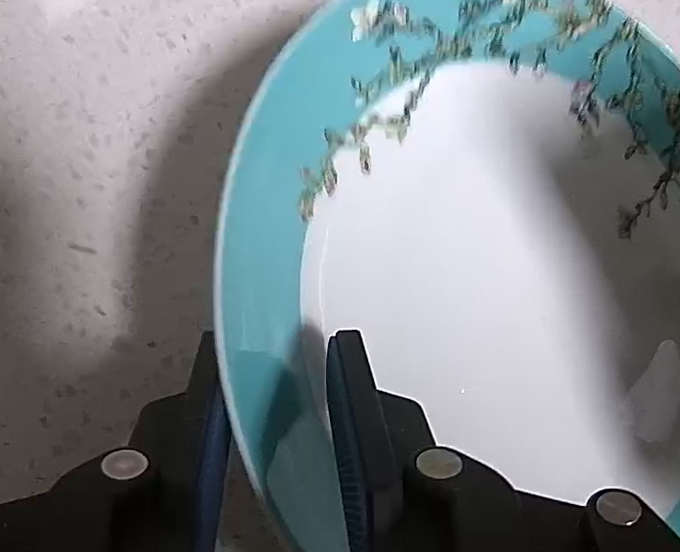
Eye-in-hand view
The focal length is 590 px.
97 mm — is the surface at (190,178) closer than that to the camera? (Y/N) N
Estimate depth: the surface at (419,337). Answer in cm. 17 cm
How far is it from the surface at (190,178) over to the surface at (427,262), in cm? 7 cm
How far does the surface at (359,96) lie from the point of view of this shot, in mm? 164 mm
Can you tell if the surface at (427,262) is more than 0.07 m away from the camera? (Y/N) Y
